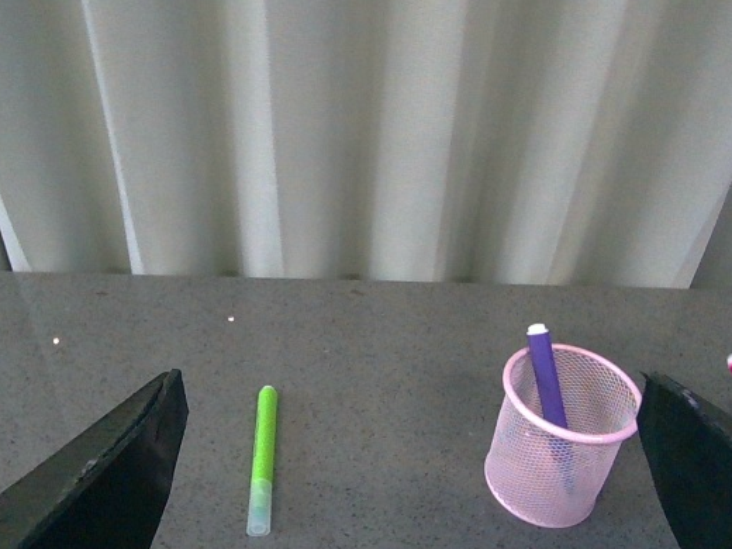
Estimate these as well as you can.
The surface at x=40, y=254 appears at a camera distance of 63 cm.
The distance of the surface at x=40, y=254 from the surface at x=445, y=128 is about 47 cm.
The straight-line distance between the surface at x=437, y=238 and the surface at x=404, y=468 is 28 cm.
